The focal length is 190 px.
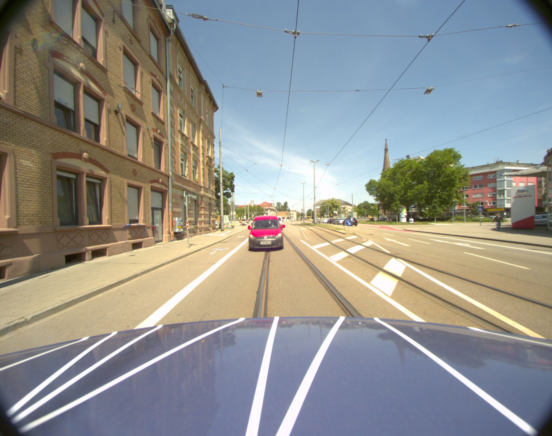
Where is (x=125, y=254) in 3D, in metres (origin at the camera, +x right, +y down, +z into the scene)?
(-7.09, 1.61, 9.05)

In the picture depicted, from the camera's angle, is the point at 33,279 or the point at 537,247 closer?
the point at 33,279

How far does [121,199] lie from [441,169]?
2642 inches

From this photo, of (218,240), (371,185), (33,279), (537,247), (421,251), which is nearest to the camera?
(33,279)

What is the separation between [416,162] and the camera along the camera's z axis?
51723 mm

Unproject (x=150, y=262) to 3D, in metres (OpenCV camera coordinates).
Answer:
(-5.06, 1.68, 7.76)

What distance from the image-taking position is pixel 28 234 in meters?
5.54

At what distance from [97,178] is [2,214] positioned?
3096 mm

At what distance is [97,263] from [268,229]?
7532 millimetres

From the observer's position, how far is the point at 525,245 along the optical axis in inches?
412

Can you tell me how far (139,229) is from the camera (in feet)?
33.5

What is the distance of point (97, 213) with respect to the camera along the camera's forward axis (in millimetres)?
8006

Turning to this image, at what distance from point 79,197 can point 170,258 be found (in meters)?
3.85

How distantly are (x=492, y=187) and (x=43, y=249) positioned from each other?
9319cm

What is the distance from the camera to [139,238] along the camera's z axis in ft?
33.5

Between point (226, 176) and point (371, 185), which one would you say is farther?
point (371, 185)

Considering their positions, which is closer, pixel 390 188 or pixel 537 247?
pixel 537 247

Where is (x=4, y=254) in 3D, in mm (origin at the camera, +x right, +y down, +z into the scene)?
(-7084, 882, 5039)

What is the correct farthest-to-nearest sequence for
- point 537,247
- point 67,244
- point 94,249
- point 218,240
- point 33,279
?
point 218,240 > point 537,247 > point 94,249 > point 67,244 > point 33,279

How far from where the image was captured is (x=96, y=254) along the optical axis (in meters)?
7.98

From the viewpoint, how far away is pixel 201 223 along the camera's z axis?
63.0 ft

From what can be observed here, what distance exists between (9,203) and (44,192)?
0.90m

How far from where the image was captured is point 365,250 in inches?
355
